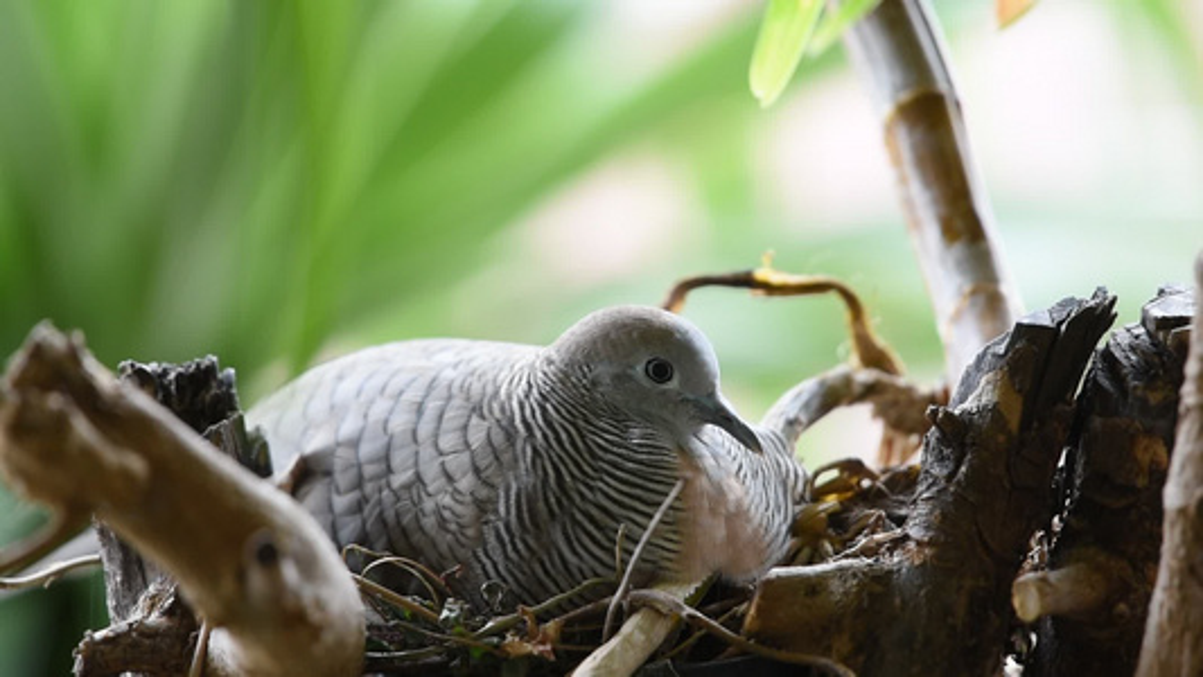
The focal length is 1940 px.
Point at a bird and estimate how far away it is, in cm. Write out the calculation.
Position in the image: (538, 456)
Opposite edges: (249, 425), (804, 475)
Apparent size = sqrt((804 - 249)^2 + (475 - 425)^2) = 557 px
True size: about 12.5 cm
Distance = focal length * true size / apparent size = 1940 * 12.5 / 557 = 43.5 cm
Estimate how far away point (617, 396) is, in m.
0.435
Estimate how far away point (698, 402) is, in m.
0.429
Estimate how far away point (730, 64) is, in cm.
59.7
